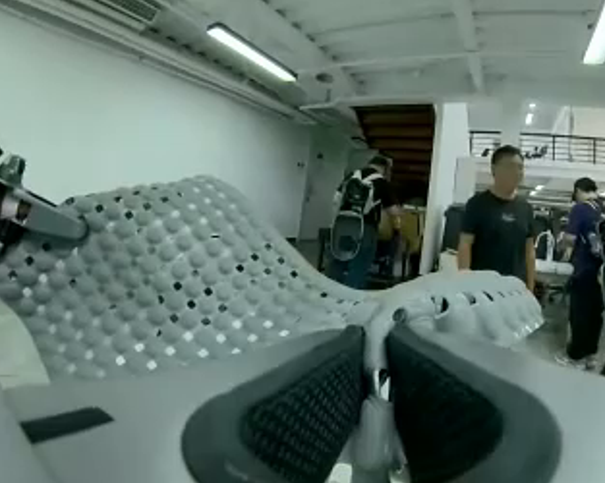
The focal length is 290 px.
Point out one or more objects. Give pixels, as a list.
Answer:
- mat [161,269]

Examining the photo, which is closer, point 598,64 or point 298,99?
point 598,64

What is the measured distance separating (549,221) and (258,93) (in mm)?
4204

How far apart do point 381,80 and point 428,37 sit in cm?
128.7

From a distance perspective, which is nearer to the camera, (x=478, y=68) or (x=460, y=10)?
(x=460, y=10)

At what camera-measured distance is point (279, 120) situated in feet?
15.853

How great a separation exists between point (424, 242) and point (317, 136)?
3.092 m

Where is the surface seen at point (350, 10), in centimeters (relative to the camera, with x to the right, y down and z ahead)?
(33.8, -203.7, 206.9)

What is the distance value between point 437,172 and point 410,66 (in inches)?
55.36

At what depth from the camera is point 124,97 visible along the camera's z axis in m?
2.943

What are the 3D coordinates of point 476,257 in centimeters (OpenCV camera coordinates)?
(92.6, 12.0, 141.0)

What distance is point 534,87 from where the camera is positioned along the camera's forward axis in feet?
7.707

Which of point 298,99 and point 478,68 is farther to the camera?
point 298,99

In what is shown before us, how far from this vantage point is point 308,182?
18.499ft

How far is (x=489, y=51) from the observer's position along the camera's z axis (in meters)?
1.889

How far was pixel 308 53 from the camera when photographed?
2803mm

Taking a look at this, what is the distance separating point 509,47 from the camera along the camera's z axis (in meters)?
1.946

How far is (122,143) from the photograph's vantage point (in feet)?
10.114
